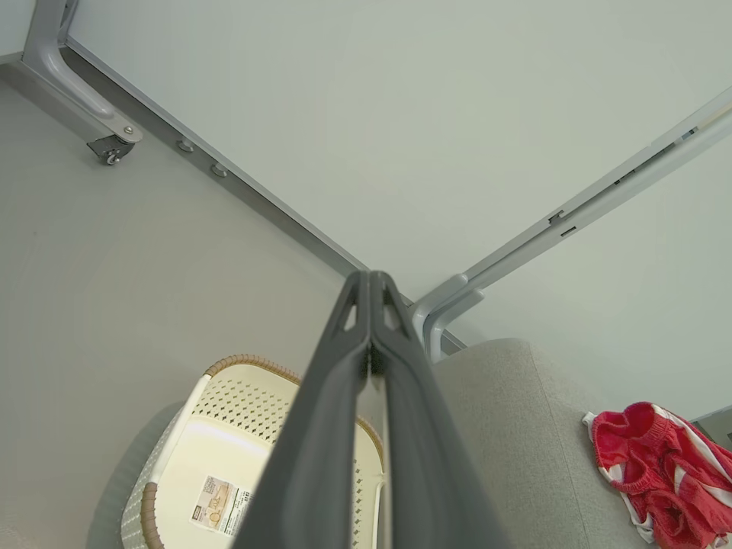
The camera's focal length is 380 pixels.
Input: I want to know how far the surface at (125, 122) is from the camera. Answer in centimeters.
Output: Approximately 63.6 cm.
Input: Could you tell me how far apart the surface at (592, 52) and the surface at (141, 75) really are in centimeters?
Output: I'd say 81.4 cm.
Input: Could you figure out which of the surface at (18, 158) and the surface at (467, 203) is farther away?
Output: Probably the surface at (467, 203).
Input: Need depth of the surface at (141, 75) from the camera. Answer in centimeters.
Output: Maybe 68.0 cm.
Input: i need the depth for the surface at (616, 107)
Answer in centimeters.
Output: Depth: 66.4 cm.
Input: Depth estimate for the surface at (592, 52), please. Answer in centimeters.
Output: About 61.0 cm.
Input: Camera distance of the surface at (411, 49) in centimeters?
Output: The surface at (411, 49) sits about 62.6 cm away.
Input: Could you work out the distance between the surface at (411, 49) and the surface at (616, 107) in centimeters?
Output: Just about 38.9 cm.
